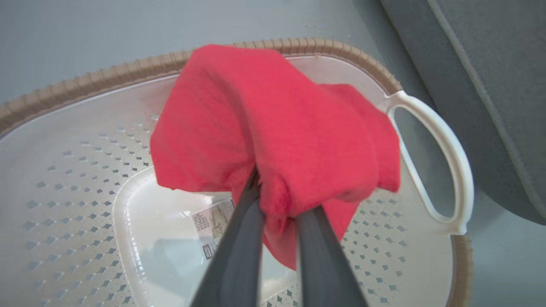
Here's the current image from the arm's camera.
- camera range to the spot at pixel (170, 236): 240mm
- viewer distance to the paper label at (213, 226): 255mm
- viewer distance to the spot at pixel (122, 26): 287mm
- the basket at (106, 72) depth from viewpoint: 108mm
- deeper object, the spot at pixel (78, 254) vs the spot at pixel (422, 55): The spot at pixel (422, 55)
- the basket at (106, 72) to the paper label at (213, 226) straight line: 202mm
- camera range to the spot at pixel (477, 53): 239mm
